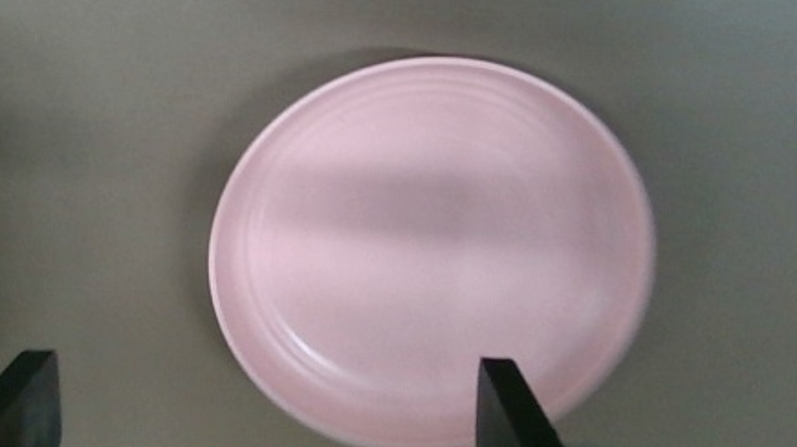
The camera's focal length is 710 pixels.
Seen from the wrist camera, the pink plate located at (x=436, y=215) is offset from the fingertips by 2.7 inches right.
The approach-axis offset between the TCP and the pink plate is 6.8 inches.
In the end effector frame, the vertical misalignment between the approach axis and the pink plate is 0.2 inches up.
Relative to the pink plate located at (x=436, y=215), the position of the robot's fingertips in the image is lower.
